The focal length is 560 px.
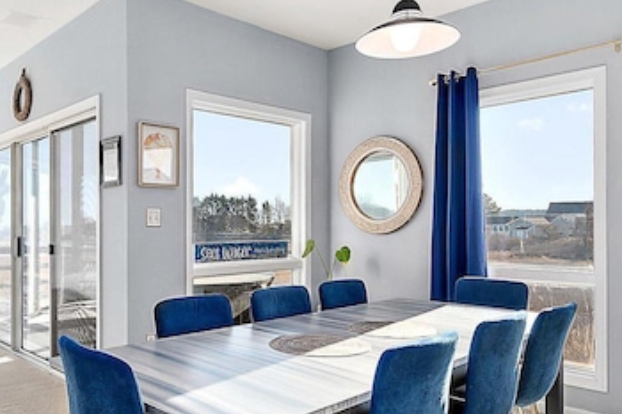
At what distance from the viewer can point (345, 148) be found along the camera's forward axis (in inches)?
199

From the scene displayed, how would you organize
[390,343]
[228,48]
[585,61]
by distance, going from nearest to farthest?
[390,343] → [585,61] → [228,48]

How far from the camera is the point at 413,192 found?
446cm

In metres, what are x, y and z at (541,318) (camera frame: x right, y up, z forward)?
(0.92, -0.45, 2.20)

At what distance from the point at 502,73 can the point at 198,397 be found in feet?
10.8

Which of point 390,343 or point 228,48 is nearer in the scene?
point 390,343

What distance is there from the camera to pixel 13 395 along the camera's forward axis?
3971 millimetres

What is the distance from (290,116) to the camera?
4867 mm

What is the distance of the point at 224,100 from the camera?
4.33 m

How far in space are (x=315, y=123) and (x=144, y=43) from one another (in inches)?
66.7

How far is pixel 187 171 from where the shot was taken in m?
4.03

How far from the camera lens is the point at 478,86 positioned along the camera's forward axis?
13.4 ft

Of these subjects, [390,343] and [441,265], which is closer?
[390,343]

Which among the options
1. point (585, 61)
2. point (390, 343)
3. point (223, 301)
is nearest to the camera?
point (390, 343)

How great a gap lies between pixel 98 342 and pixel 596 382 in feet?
10.9

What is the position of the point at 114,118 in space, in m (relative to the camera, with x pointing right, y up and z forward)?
(-1.32, 0.58, 3.85)

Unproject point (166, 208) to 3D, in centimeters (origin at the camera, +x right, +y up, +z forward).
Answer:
(-100, -2, 388)

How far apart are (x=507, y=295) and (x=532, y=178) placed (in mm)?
1017

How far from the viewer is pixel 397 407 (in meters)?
1.50

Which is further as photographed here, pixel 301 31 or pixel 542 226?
pixel 301 31

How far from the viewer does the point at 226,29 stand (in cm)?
440

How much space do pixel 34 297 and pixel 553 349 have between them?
15.0 feet

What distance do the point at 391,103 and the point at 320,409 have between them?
3.64 meters
